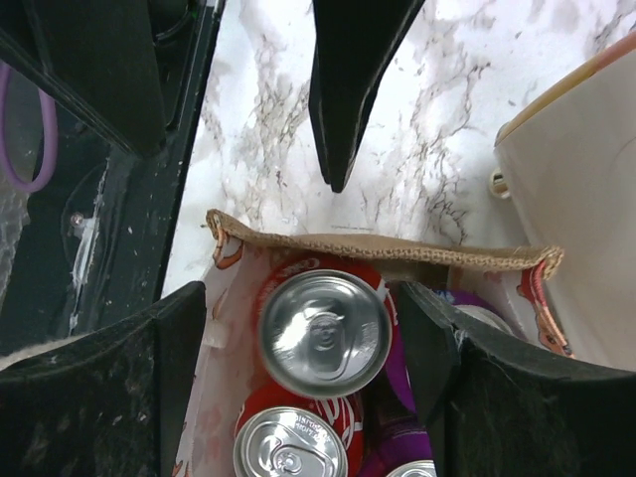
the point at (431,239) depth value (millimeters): 296
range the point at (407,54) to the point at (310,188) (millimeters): 132
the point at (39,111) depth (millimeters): 326
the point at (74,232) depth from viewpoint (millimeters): 316
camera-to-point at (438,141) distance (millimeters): 301
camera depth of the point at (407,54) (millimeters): 307
